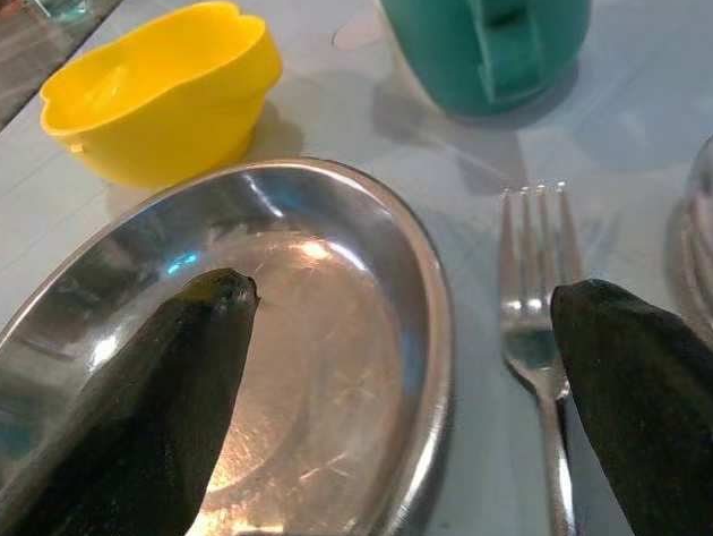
distance camera pixel (467, 479)
No need to be exact. Answer: 0.11 meters
What's farther from the viewpoint: pixel (245, 190) or pixel (159, 337)? Answer: Pixel (245, 190)
Of pixel (531, 144) and pixel (163, 70), which is a longer way from the camera? Answer: Pixel (163, 70)
Does pixel (514, 232) appear deeper in the image than pixel (671, 435)? Yes or no? Answer: Yes
